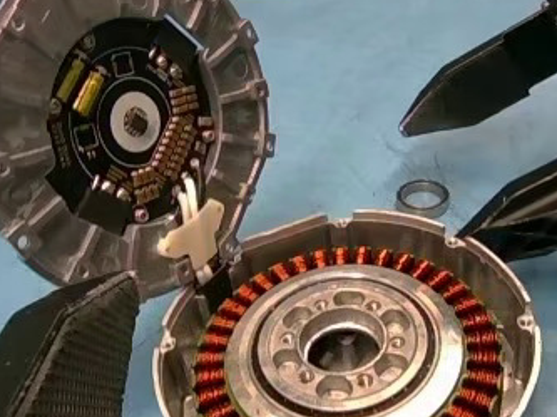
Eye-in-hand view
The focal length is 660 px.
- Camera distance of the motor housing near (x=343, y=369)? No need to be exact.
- 0.17 metres or so.
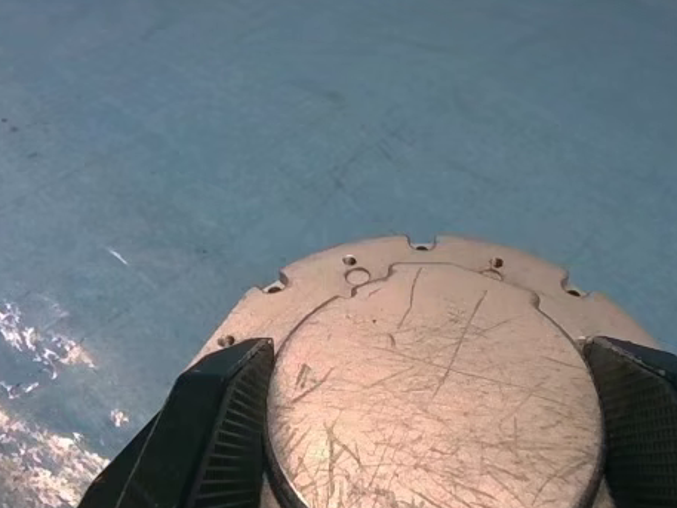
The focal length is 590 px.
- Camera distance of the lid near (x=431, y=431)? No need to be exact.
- 0.09 metres or so.
